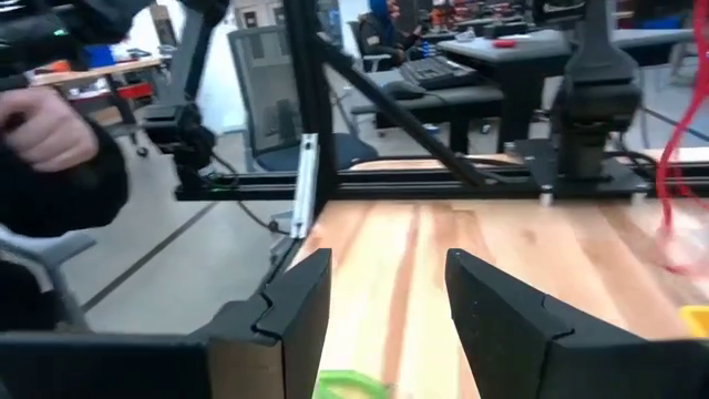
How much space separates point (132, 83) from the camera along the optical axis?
3758mm

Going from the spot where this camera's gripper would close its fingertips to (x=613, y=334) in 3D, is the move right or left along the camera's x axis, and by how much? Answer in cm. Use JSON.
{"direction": "right", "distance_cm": 3.2}

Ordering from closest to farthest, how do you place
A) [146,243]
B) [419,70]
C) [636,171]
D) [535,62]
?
[636,171] < [535,62] < [419,70] < [146,243]

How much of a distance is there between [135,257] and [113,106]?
7.048 feet

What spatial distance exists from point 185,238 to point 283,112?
1.040 meters

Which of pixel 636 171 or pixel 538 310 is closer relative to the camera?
pixel 538 310

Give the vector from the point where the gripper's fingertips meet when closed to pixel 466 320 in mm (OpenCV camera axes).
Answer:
(17, 11, -20)

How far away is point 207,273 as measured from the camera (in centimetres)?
189.2

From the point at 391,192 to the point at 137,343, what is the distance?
20.18 inches

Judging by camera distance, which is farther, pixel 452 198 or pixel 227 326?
pixel 452 198

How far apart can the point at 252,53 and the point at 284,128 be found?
40.0 centimetres

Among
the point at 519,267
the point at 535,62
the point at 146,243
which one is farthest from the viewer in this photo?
the point at 146,243

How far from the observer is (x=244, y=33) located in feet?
5.654

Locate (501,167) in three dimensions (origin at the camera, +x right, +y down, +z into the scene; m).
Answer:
(0.225, -0.051, 0.551)

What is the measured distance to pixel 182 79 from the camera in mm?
562

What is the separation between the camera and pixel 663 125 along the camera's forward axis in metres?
3.184

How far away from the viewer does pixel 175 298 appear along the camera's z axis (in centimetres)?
173.0

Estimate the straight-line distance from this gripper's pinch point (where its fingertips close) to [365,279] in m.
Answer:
0.280

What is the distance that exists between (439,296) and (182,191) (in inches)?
18.95

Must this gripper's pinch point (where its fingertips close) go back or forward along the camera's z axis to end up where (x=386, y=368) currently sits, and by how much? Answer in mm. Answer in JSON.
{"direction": "forward", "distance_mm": 172}

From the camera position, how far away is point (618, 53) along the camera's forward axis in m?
0.415

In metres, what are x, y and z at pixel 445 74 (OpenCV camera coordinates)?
(0.231, -0.320, 0.911)

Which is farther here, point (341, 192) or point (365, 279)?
point (341, 192)

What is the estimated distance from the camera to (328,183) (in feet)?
1.806

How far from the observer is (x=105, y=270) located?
2.023 meters

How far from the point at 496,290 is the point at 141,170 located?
416.1 cm

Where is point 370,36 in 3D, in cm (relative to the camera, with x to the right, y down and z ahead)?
(15.5, -159.4, 347.4)
